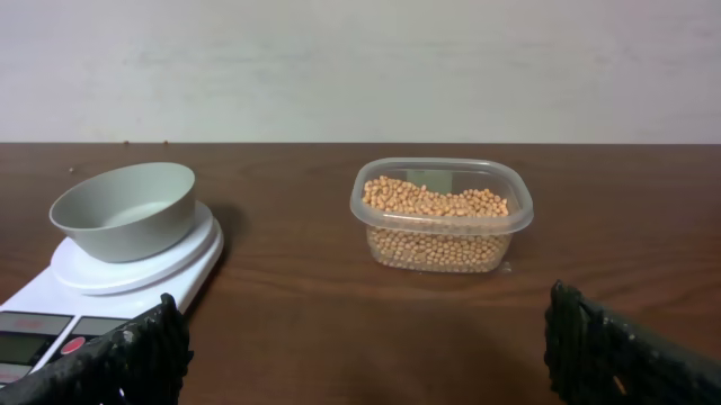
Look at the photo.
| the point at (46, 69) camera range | 605 mm |
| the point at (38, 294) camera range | 312 mm |
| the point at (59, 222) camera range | 304 mm |
